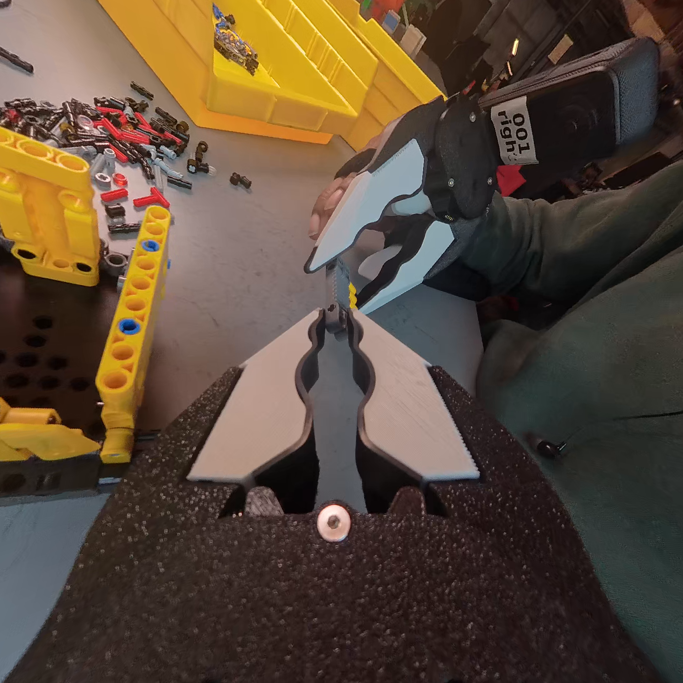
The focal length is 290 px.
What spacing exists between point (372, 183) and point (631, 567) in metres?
0.265

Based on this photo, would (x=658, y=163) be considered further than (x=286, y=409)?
Yes

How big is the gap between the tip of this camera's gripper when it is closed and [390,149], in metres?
0.100

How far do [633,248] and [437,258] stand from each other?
0.795 ft

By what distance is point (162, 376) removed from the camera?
5.72 inches

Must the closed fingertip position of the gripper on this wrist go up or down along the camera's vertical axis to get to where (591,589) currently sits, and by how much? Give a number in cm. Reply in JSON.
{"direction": "down", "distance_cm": 5.6}

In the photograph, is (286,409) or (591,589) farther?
(286,409)

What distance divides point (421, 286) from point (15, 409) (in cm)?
32.7

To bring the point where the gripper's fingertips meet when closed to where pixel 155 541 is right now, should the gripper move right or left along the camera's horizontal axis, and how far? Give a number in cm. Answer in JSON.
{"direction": "left", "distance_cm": 3.4}

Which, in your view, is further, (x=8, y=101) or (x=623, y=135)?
(x=8, y=101)

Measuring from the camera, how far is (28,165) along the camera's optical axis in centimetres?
8.3

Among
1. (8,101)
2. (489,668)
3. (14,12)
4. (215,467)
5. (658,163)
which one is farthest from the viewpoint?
(658,163)

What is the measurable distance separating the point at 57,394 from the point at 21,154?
0.076 metres

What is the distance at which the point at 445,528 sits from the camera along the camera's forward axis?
2.03 inches

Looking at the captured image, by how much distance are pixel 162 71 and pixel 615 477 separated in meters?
0.473

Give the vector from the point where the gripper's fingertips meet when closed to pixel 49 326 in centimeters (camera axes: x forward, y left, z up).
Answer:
(-3.7, 11.8, -0.8)

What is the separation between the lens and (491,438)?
0.073 meters

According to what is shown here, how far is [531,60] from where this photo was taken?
4.079 metres

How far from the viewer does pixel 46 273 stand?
0.378 feet

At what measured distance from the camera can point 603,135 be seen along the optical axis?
142mm

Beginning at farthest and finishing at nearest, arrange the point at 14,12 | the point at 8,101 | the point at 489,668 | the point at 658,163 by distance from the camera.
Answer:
the point at 658,163, the point at 14,12, the point at 8,101, the point at 489,668

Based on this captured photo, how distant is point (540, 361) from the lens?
0.254 metres

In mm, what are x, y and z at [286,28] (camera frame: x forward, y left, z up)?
(363, 70, 396)

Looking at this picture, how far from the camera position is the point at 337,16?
32.9 cm

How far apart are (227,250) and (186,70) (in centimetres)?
16.2

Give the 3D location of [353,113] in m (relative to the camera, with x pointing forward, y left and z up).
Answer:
(0.348, -0.014, 0.277)

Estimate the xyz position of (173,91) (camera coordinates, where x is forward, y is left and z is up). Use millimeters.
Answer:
(256, 150, 224)
